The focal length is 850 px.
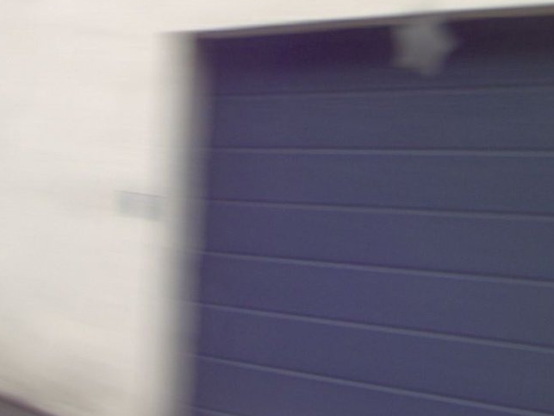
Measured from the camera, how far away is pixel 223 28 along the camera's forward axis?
441 cm

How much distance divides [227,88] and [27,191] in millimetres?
1409

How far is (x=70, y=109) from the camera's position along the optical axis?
4.88m

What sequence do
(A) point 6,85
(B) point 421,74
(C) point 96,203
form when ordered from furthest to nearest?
(A) point 6,85 → (C) point 96,203 → (B) point 421,74

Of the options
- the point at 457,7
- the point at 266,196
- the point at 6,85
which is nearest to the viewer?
the point at 457,7

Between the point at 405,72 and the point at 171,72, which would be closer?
the point at 405,72

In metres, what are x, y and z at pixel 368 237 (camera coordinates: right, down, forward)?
(0.44, 0.14, 4.18)

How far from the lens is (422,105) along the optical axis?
4054 millimetres

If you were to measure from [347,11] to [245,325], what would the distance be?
1.64m

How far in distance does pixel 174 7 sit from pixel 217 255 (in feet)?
4.31

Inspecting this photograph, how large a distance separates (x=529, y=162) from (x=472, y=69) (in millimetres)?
484

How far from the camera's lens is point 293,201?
14.4ft

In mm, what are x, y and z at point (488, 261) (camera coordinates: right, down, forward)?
(948, 232, 3911)

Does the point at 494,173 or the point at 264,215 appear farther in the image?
the point at 264,215

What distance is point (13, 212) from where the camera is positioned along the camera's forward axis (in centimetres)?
508

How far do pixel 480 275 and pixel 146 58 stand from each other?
6.84 ft

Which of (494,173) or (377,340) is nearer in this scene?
(494,173)

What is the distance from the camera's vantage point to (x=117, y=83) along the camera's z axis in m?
4.72

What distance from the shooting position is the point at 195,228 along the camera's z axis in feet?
15.4

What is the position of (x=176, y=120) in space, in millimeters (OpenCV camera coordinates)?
(-552, -456, 4597)

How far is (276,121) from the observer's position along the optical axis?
4.47 metres

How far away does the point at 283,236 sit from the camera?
443cm

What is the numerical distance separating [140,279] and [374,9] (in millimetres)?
1838
